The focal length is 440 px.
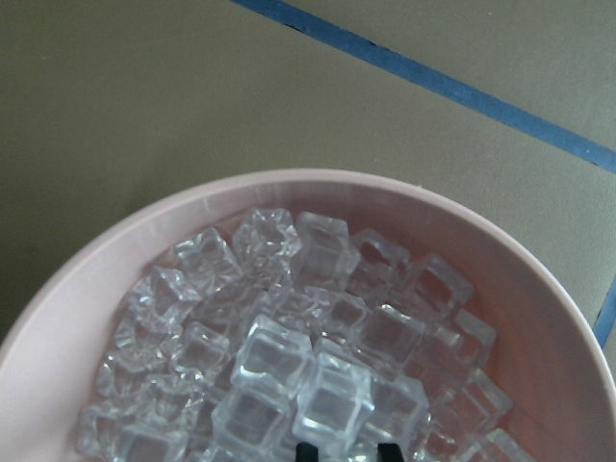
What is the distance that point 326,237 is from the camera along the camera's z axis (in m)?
0.172

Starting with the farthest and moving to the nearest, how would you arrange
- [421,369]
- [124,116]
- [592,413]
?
[124,116] → [421,369] → [592,413]

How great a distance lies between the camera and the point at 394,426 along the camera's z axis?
0.171m

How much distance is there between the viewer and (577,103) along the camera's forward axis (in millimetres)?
232

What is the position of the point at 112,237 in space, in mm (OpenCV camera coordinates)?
(-55, 2, 125)

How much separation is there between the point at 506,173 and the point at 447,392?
117mm

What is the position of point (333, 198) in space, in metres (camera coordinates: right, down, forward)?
(0.008, -0.011, 0.155)

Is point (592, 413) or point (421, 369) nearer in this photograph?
point (592, 413)

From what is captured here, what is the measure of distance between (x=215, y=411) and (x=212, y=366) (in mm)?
17

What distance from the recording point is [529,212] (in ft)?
0.770

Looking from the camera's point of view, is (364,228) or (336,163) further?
(336,163)

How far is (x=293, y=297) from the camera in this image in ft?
0.574

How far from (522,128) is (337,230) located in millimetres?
127

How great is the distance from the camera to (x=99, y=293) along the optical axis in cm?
15.1

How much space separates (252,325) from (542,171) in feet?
0.559

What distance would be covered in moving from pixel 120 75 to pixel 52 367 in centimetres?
14.0

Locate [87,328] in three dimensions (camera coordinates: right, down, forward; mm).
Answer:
(-81, 36, 161)

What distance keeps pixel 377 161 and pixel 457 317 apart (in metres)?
0.088

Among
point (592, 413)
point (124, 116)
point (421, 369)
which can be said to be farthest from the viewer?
point (124, 116)

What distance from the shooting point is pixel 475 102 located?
0.752 ft

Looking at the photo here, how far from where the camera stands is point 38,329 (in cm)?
13.0

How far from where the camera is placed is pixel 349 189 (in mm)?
135

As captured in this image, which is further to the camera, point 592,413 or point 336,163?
point 336,163
